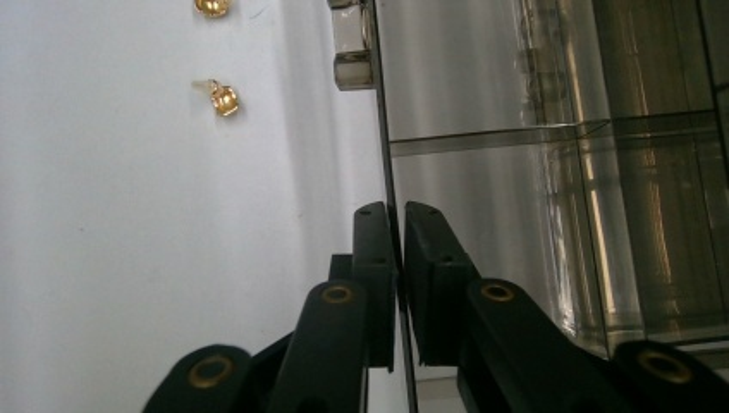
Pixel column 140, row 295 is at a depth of 5.6 in.
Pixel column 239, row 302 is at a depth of 5.7 in.
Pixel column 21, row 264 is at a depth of 5.6 in.
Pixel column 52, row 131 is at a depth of 5.8 in.
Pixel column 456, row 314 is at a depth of 2.9 in.
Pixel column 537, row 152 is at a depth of 6.2 in.
